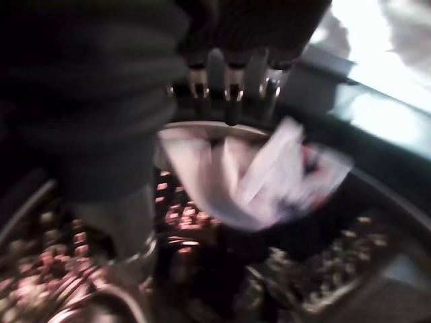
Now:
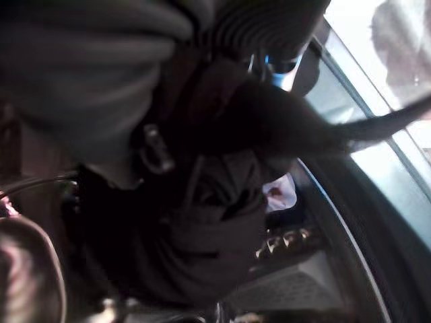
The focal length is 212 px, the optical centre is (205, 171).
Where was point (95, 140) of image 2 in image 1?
on the gripper
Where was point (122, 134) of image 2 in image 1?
on the gripper
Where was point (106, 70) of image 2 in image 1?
on the gripper
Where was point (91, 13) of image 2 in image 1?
on the gripper
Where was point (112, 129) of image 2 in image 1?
on the gripper
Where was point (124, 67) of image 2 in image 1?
on the gripper
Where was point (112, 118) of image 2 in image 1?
on the gripper
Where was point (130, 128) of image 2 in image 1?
on the gripper
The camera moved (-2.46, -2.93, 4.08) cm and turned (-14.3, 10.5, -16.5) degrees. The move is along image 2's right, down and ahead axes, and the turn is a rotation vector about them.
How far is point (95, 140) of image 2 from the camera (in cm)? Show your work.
In image 1: it moves with the camera, so can't triangulate
Depth ≈ 6.2 cm
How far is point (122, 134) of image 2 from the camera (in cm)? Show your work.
In image 1: it moves with the camera, so can't triangulate
Depth ≈ 6.4 cm
